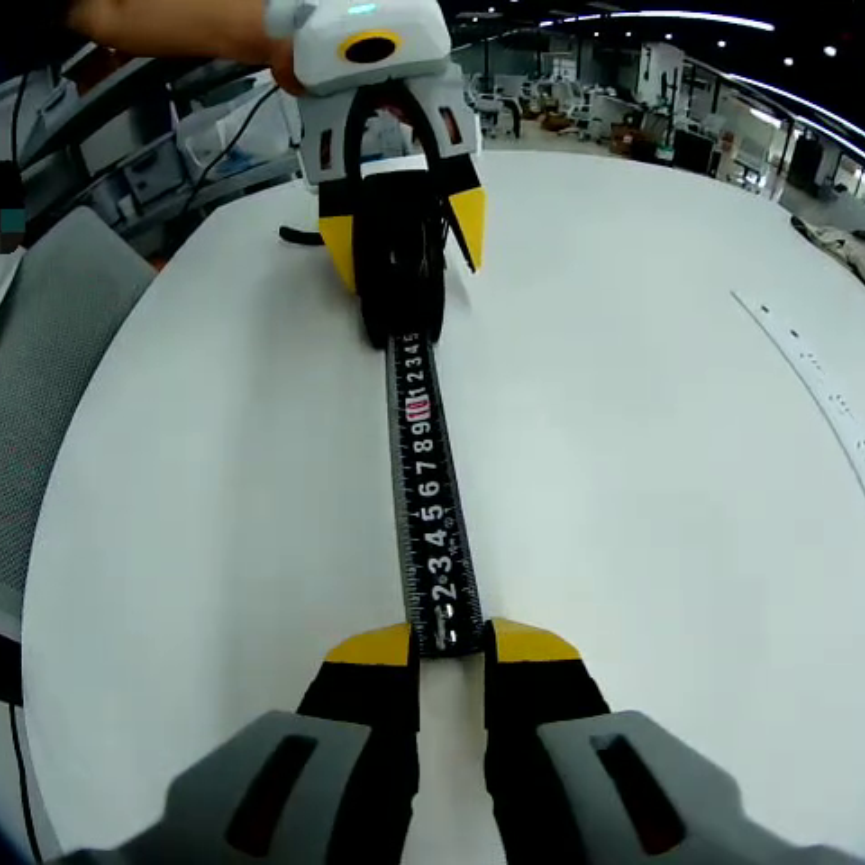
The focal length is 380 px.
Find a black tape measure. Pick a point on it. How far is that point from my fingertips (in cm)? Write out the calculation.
Where the fingertips would meet: at (466, 620), depth ≈ 12.5 cm
Black tape measure: at (442, 602), depth ≈ 11.8 cm
Forward = object depth - fingertip depth = 11.8 - 12.5 = -0.7 cm
Right of the fingertips ≈ -0.8 cm
Down from the fingertips ≈ -1.0 cm
Distance = √(forward² + right² + down²) = √((-0.7)² + (-0.8)² + (-1.0)²) = 1.5 cm
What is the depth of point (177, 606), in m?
0.13
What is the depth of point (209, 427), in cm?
18.3
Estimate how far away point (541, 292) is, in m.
0.23
